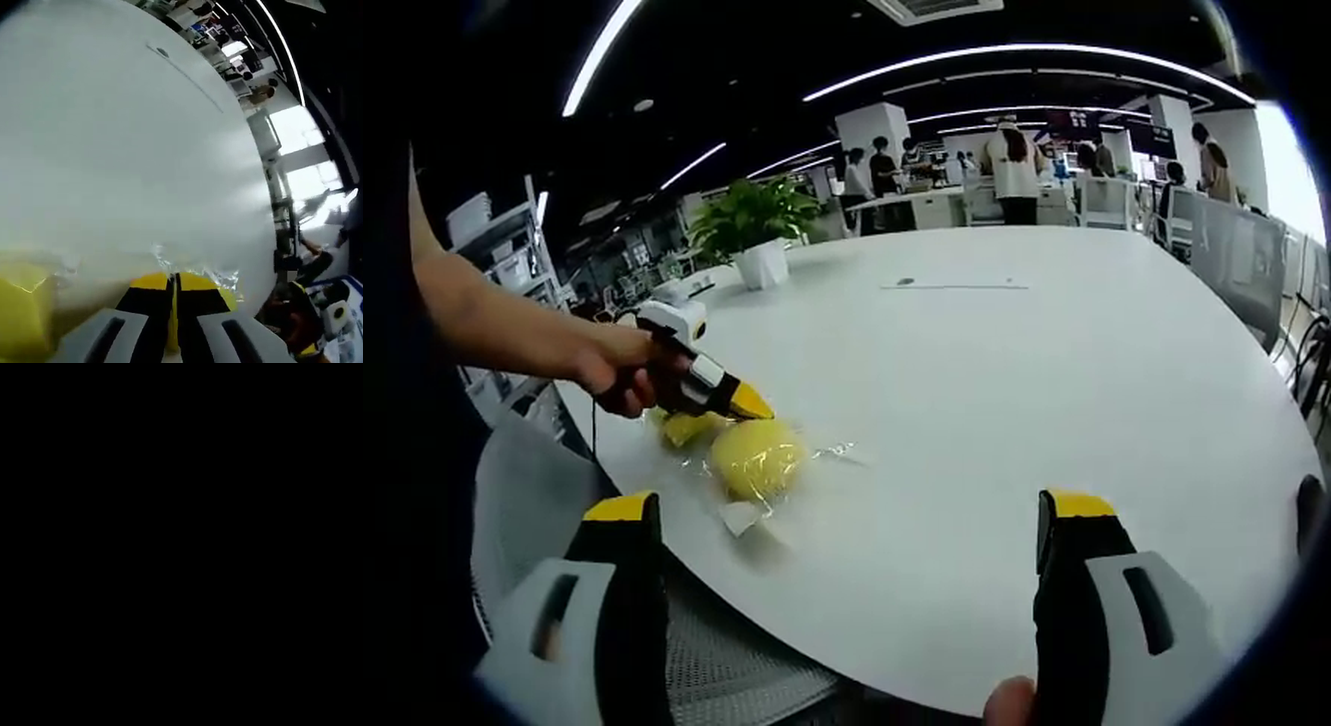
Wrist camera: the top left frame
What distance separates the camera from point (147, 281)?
89 mm

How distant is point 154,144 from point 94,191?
8.5 cm

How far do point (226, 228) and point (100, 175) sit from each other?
19.7 centimetres

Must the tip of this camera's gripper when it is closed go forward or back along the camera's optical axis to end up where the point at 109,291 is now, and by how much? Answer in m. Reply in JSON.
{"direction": "back", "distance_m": 0.037}

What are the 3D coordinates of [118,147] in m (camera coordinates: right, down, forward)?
(-0.053, -0.030, 0.129)

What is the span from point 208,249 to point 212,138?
20.5cm

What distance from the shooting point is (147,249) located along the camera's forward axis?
4.67 inches

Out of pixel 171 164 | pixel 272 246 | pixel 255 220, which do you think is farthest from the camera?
pixel 272 246

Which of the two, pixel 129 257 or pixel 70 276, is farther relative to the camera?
pixel 129 257

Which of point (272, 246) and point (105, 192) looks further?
point (272, 246)

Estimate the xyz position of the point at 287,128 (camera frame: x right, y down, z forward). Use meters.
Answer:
(3.369, -1.778, 4.085)

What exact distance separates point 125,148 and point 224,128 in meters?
0.32

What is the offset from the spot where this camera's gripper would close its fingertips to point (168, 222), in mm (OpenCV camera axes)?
(-4, -24, 28)

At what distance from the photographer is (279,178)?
6.639 ft

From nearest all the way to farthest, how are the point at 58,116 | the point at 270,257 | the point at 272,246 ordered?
the point at 58,116, the point at 270,257, the point at 272,246

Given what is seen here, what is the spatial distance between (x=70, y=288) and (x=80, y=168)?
8.1 cm

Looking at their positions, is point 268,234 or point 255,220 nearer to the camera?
point 255,220

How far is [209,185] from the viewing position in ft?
0.76

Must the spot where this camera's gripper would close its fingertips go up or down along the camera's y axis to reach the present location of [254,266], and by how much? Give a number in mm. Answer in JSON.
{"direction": "down", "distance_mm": 125}

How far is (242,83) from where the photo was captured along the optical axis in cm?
243.2

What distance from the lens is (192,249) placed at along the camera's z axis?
0.16 m

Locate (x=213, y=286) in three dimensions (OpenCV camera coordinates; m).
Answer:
(0.020, 0.063, 0.080)

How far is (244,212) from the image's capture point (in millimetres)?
319

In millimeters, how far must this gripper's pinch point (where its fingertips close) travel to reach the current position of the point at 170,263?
17

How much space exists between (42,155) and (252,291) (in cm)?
40.3

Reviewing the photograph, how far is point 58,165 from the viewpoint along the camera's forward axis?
0.08 meters

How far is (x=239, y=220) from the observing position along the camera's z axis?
0.946ft
